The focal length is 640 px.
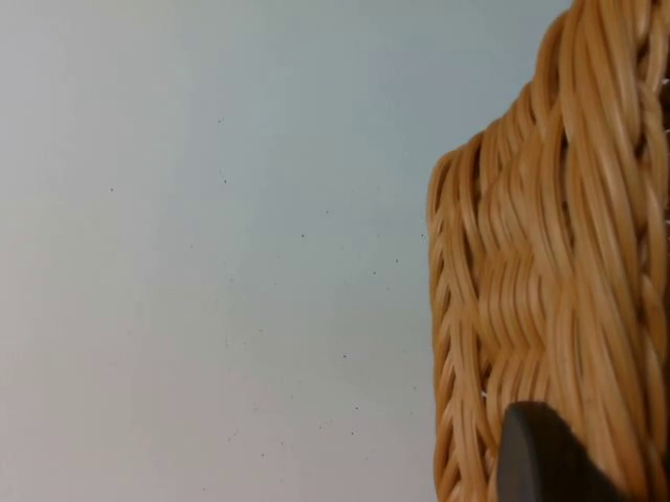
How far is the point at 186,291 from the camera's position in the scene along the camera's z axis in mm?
310

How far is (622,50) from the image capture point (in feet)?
0.368

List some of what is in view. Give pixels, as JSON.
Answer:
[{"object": "wicker wall", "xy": [555, 261]}]

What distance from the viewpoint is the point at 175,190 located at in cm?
33.3

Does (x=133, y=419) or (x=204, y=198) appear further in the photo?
(x=204, y=198)

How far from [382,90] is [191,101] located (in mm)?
117

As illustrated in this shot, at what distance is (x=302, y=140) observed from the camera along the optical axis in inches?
14.80

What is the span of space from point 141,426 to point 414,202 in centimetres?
19.4

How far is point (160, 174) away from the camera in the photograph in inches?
13.19

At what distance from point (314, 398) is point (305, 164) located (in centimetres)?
13.7

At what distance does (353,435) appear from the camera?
305mm

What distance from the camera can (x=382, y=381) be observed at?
32.2 cm

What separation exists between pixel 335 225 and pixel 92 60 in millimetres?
161

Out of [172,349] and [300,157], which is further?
[300,157]

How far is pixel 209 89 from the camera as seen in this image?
1.223 ft

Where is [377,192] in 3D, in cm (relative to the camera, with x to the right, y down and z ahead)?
(2.2, -4.1, 37.4)

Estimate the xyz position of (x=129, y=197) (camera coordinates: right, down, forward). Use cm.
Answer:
(-10.5, -3.3, 32.3)
